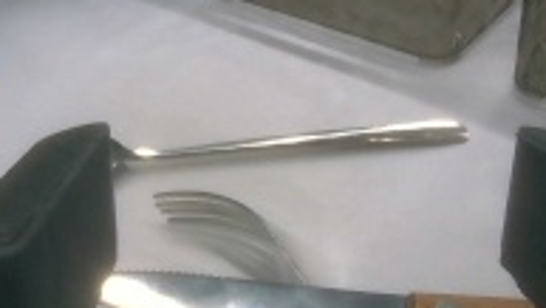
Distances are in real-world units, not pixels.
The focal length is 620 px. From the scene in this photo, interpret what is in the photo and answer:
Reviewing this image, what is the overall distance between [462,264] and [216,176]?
0.10 m

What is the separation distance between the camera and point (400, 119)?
25.0 cm

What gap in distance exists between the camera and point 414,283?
19.2 centimetres

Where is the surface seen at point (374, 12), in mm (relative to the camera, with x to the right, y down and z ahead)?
(46, -64, 277)

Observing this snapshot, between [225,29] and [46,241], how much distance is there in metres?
0.26

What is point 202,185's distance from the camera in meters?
0.24

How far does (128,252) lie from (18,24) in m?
0.21

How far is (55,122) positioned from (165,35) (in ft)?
0.26

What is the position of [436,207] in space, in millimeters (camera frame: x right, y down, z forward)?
(56, 18, 213)

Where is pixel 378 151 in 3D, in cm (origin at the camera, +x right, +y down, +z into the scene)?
(4.0, -0.1, 23.9)

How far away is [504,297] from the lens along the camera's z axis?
6.57 inches

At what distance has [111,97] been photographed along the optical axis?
29.2 cm

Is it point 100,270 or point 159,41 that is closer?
point 100,270

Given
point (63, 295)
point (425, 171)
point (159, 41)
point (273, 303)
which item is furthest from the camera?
point (159, 41)

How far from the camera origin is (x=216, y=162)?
0.808 feet

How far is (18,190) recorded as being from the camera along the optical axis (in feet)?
0.25

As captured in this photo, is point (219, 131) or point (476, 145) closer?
point (476, 145)

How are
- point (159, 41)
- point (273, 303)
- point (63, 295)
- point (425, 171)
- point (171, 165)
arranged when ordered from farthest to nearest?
1. point (159, 41)
2. point (171, 165)
3. point (425, 171)
4. point (273, 303)
5. point (63, 295)

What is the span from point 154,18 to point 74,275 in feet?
0.92

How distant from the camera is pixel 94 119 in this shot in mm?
279

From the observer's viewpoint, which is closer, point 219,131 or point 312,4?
point 219,131

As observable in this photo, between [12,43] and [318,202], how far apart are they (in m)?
0.22

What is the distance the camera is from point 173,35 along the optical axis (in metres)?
0.33
